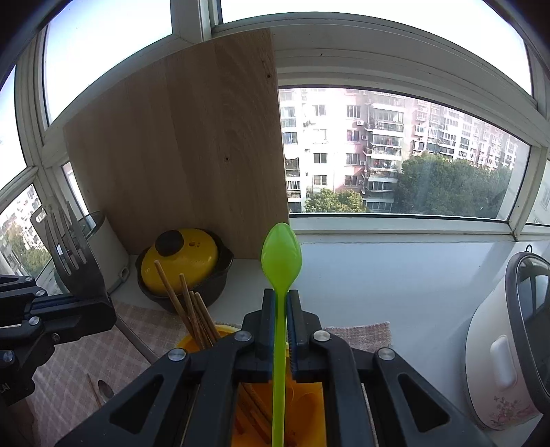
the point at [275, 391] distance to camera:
108 millimeters
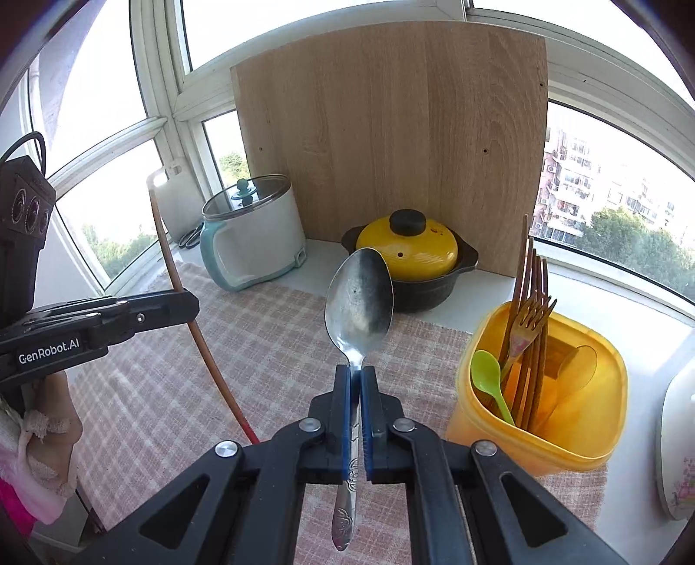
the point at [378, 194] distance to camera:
431 millimeters
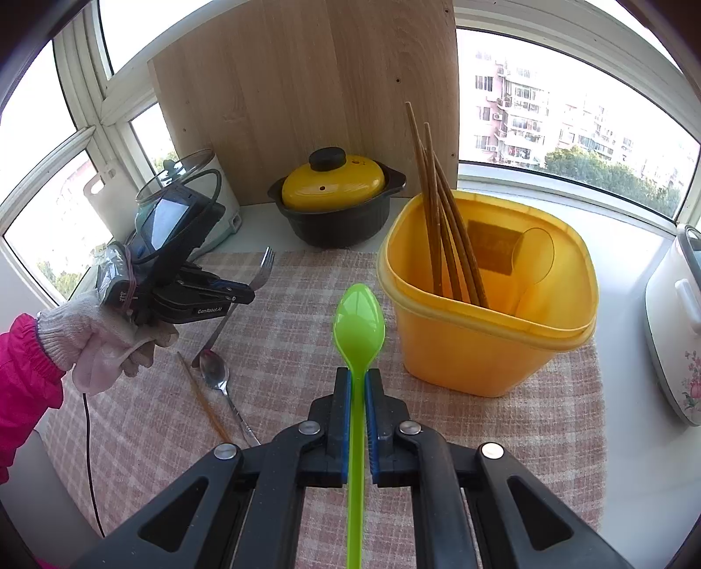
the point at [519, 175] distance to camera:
425 millimeters
